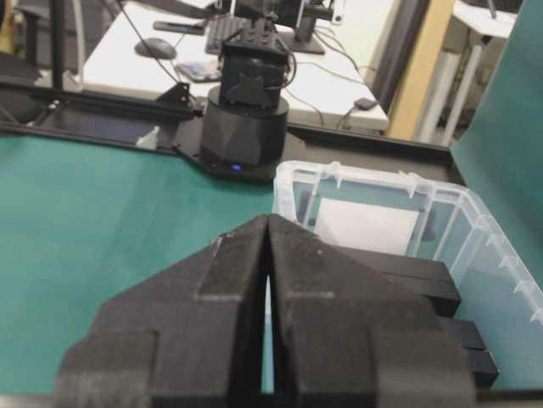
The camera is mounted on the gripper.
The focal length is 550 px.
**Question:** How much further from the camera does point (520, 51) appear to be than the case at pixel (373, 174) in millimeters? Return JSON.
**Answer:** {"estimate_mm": 267}

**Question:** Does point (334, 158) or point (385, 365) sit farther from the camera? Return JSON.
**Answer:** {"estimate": "point (334, 158)"}

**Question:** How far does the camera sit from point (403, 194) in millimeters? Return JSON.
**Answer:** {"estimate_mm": 503}

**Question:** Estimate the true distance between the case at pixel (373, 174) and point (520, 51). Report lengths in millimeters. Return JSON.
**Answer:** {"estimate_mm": 415}

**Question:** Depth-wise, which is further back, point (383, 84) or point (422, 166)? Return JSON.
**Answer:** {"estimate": "point (383, 84)"}

